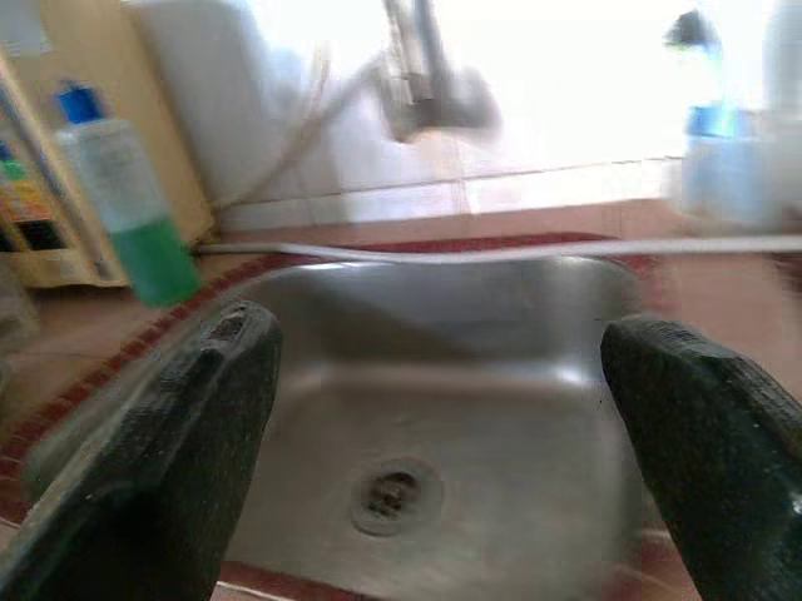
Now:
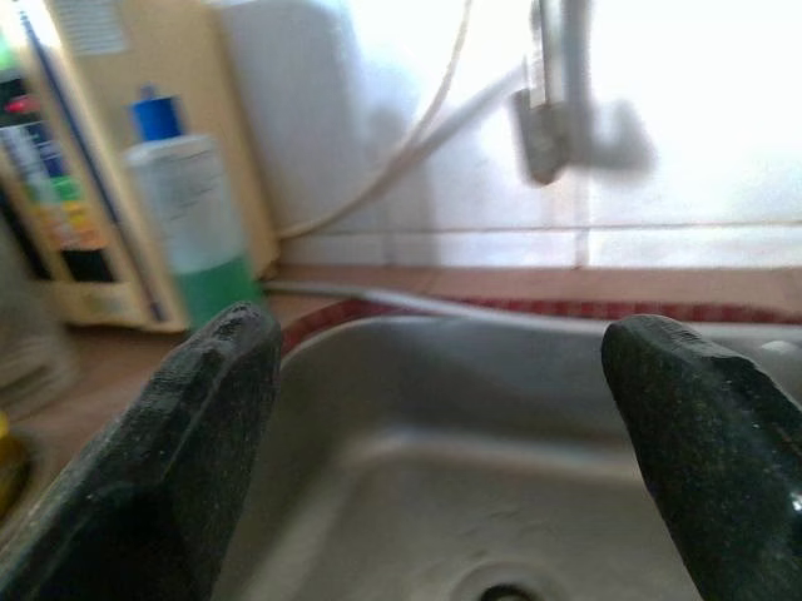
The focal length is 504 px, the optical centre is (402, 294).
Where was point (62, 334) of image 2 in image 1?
[24, 296]
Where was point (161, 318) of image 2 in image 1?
[104, 276]
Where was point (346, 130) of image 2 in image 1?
[258, 111]
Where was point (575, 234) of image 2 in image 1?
[453, 186]
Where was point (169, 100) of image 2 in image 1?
[88, 90]
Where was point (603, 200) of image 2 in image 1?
[470, 156]
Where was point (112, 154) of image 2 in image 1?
[46, 138]
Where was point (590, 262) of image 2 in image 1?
[468, 208]
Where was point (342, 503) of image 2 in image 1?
[272, 425]
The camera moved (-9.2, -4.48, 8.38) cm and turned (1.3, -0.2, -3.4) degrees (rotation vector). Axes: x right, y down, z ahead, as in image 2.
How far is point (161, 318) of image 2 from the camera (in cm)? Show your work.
Same point in image 1: (104, 276)
Lens distortion: small
Without the rotation = (104, 276) rotated by (-1.3, 0.2, 3.4) degrees = (108, 270)
Parallax in x = 108 - 161 = -53 px
Pixels from centre = 108 - 402 = -294 px
Depth = (focal length * move right - pixels from centre * move ahead) / parallax = (504 * (-9.2) - (-294) * 8.38) / (-53) = (-4636.8 - (-2463.72)) / (-53) = -2173.08 / (-53) = 41.0 cm
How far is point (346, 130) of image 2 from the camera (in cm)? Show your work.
Same point in image 1: (258, 111)
Lens distortion: small
Without the rotation = (258, 111) rotated by (-1.3, 0.2, 3.4) degrees = (272, 116)
Parallax in x = 272 - 346 = -74 px
Pixels from centre = 272 - 402 = -130 px
Depth = (focal length * move right - pixels from centre * move ahead) / parallax = (504 * (-9.2) - (-130) * 8.38) / (-74) = (-4636.8 - (-1089.4)) / (-74) = -3547.4 / (-74) = 47.9 cm
